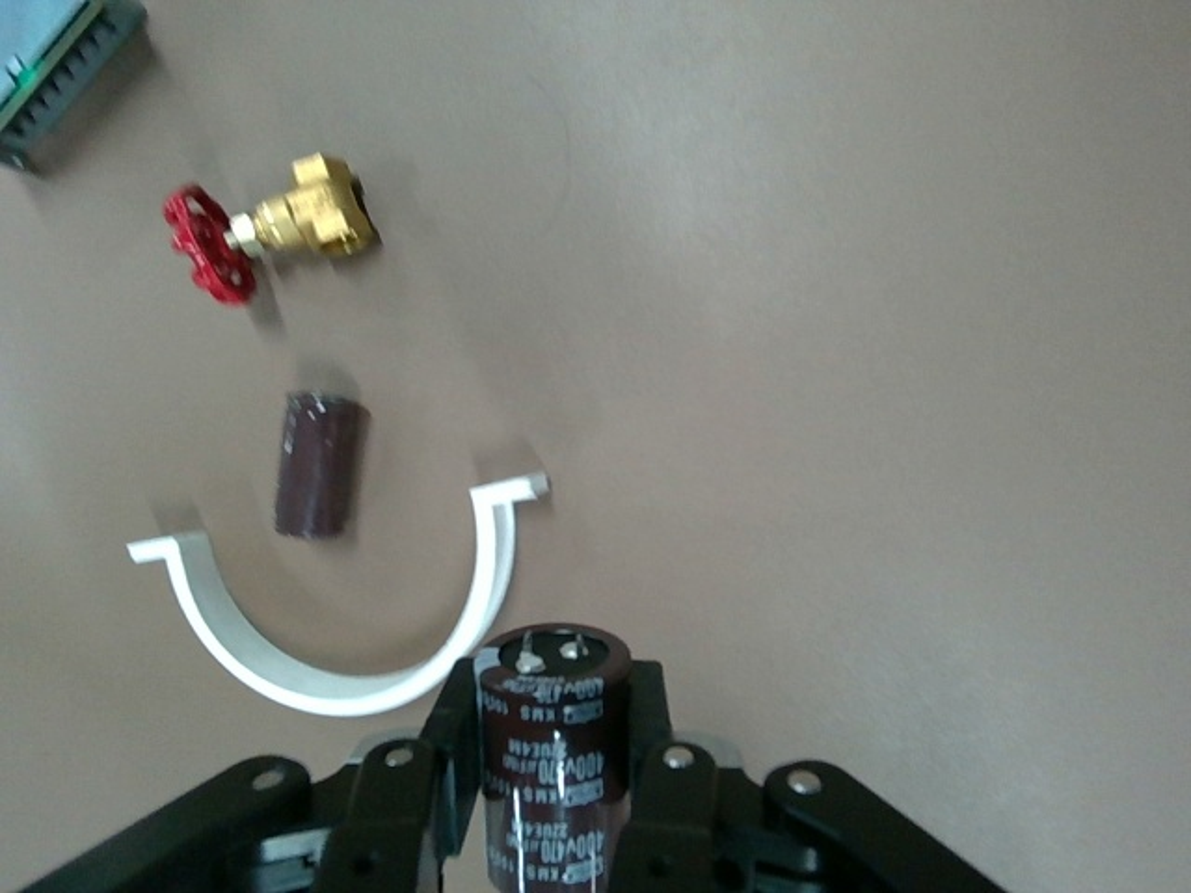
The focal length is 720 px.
**If the picture were flipped upside down, would the brass valve be below the smaller brown capacitor @ (315, 466)?**
yes

**Switching this landscape shot to portrait by rotating it 90 degrees to the left, is the dark brown capacitor @ (553, 745) below or above the brass valve?**
above

**If the picture were flipped upside down, would the smaller brown capacitor @ (315, 466) be below the white curved clip?**
yes

**Would it be correct to say the dark brown capacitor @ (553, 745) sits farther from the lens than the smaller brown capacitor @ (315, 466)?**
no

**If my eyes are on the white curved clip and I'm where the camera is, should I glance right or left to spot the dark brown capacitor @ (553, 745)?**
right

